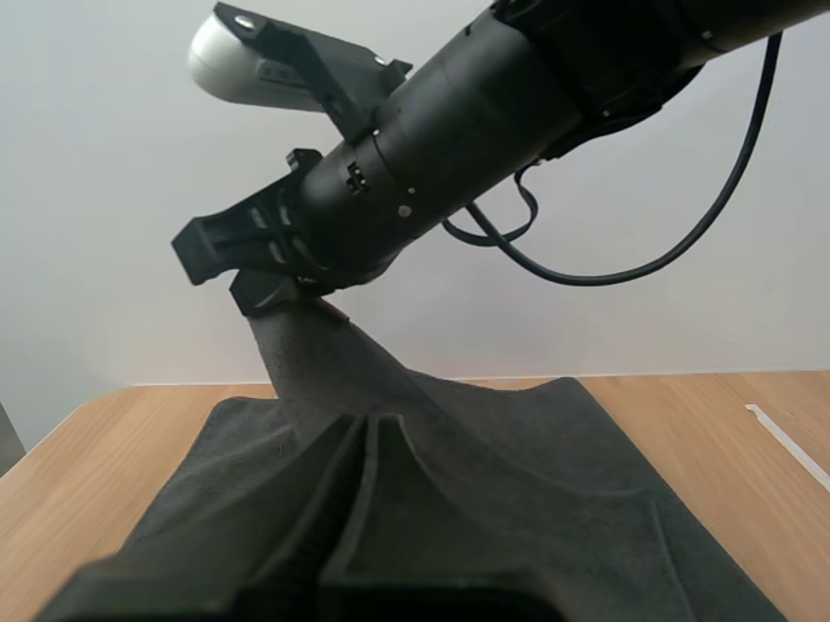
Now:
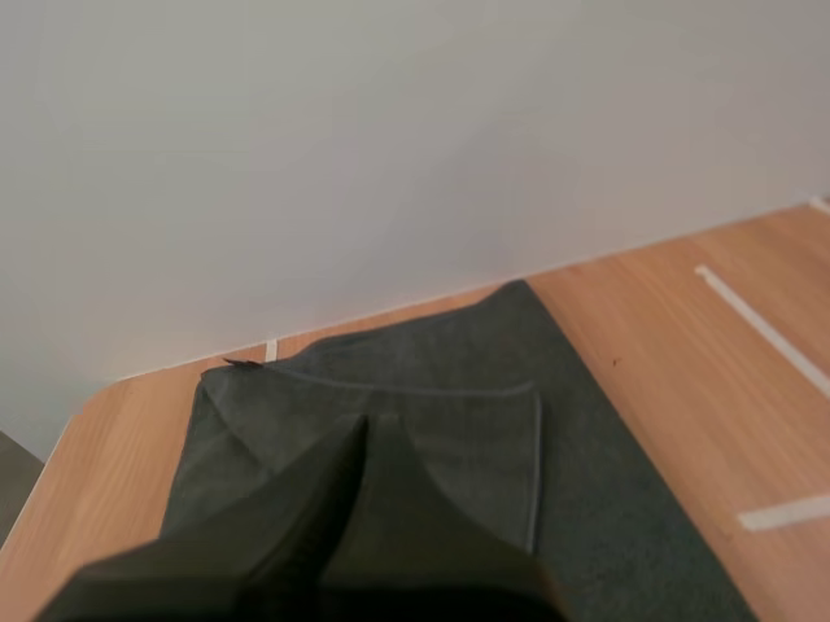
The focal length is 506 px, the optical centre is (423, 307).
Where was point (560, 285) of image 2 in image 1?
[601, 392]
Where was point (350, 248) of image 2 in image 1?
[401, 305]
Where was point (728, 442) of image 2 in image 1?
[781, 586]
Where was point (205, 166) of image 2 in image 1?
hidden
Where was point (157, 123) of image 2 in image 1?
[263, 146]
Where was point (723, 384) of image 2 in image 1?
[774, 522]
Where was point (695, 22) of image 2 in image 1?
[769, 166]
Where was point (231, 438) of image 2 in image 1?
[232, 460]
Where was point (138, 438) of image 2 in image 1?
[137, 441]
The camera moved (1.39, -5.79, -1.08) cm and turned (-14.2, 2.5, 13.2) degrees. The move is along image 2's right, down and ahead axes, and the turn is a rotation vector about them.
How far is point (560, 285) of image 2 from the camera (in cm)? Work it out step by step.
Same point in image 1: (601, 392)
Lens distortion: small
With the camera's turn undone = (601, 392) rotated by (14.2, -2.5, -13.2) degrees = (577, 227)
Disparity in y = 227 - 285 = -58 px
Pixels from centre = 227 - 307 = -80 px
Depth = (focal length * move down - pixels from centre * move ahead) / disparity = (506 * (-5.79) - (-80) * (-1.08)) / (-58) = (-2929.74 - 86.4) / (-58) = -3016.14 / (-58) = 52.0 cm
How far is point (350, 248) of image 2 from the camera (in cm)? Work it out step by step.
Same point in image 1: (401, 305)
Lens distortion: small
With the camera's turn undone = (401, 305) rotated by (14.2, -2.5, -13.2) degrees = (363, 186)
Disparity in y = 186 - 248 = -62 px
Pixels from centre = 186 - 307 = -121 px
Depth = (focal length * move down - pixels from centre * move ahead) / disparity = (506 * (-5.79) - (-121) * (-1.08)) / (-62) = (-2929.74 - 130.68) / (-62) = -3060.42 / (-62) = 49.4 cm
